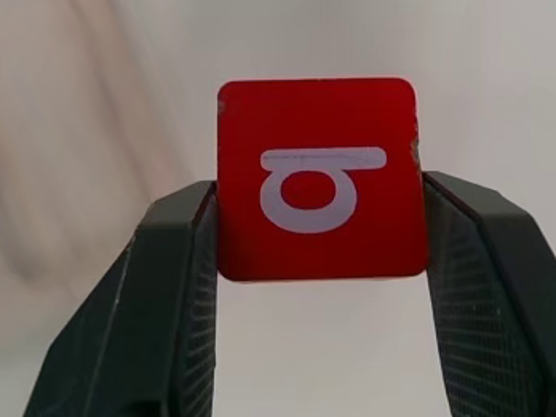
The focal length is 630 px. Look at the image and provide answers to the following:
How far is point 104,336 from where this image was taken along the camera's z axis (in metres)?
0.066

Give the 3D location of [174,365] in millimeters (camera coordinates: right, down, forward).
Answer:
(-10, 15, 63)

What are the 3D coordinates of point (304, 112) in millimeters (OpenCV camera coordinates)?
(4, -16, 101)

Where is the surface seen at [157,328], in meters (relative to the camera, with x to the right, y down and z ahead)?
(-0.012, 0.012, 0.066)

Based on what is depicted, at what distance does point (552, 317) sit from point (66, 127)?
0.134 meters

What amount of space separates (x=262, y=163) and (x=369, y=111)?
19 millimetres

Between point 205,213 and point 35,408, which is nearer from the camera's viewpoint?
point 35,408

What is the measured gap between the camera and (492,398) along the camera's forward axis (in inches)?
2.81

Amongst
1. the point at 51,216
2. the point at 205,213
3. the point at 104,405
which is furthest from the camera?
the point at 51,216

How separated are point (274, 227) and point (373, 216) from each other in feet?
0.050

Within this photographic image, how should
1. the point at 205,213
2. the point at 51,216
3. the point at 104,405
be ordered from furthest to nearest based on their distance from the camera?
the point at 51,216, the point at 205,213, the point at 104,405

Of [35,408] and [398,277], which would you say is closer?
[35,408]

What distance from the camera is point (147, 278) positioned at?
72 mm

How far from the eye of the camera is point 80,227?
0.523 ft

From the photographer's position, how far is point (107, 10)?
0.171 meters

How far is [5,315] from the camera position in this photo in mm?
154

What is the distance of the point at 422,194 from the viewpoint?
3.84 inches

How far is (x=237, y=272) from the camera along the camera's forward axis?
0.315ft

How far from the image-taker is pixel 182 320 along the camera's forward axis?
2.65 inches

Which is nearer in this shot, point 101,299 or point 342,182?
point 101,299

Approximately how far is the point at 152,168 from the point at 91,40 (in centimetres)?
4.1

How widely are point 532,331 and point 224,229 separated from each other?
0.159 ft

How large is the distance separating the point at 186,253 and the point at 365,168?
0.118ft
